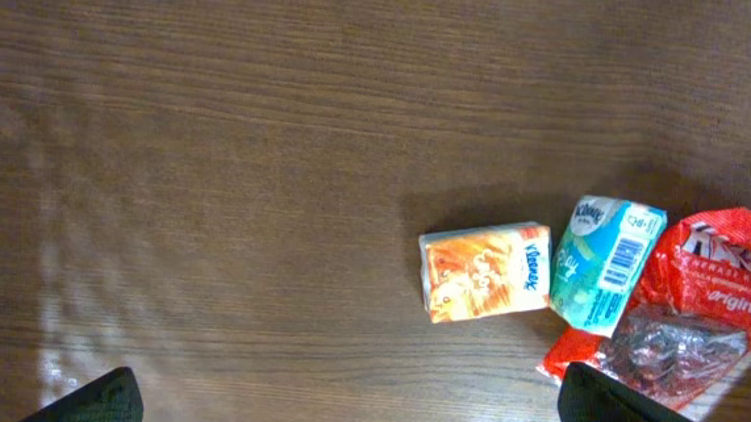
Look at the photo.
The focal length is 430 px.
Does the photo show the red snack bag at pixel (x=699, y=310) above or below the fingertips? above
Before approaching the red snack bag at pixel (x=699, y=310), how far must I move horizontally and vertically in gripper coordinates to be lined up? 20.9cm right, then 8.0cm down
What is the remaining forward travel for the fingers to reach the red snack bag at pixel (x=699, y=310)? 13.9cm
